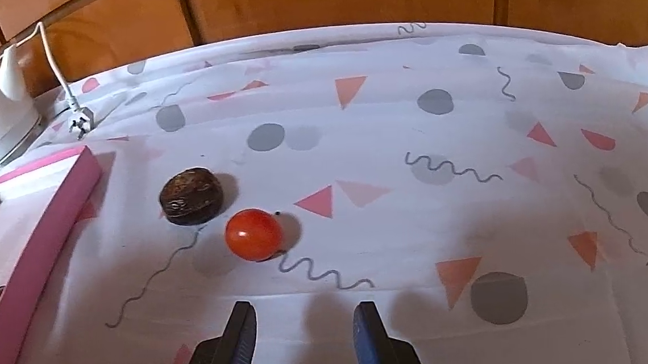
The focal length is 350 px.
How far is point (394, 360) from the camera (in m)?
0.085
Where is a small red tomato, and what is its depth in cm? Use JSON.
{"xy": [253, 232], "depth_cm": 18.1}
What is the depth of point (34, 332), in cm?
16.4
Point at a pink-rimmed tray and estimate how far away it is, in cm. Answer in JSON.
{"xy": [9, 234], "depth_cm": 23.9}
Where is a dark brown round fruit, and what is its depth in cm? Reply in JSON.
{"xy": [192, 196], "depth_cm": 20.9}
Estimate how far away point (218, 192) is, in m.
0.214
